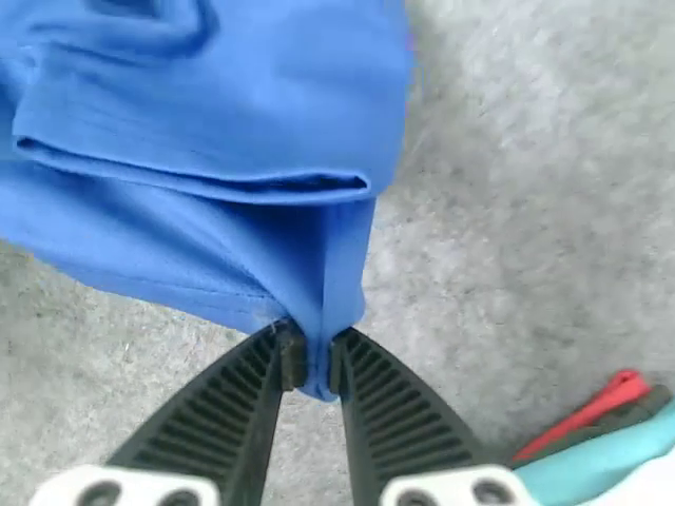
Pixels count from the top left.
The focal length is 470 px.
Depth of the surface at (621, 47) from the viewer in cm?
23.5
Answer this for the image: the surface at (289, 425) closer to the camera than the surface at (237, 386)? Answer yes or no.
No
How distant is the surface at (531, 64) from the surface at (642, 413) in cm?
19.0
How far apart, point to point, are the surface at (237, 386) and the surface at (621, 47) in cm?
24.4
